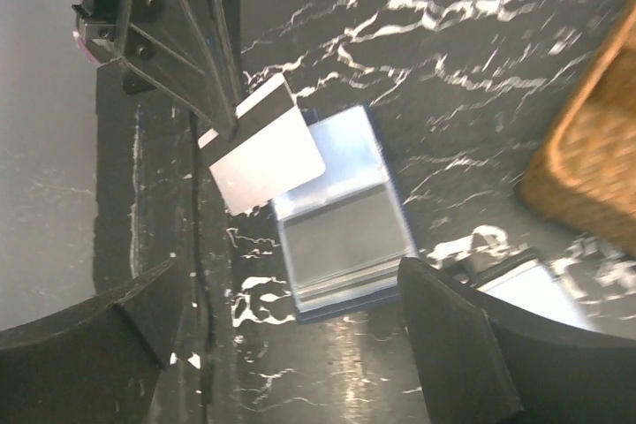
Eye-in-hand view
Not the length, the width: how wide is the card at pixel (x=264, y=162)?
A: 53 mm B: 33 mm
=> A
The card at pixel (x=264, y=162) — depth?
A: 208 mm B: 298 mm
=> A
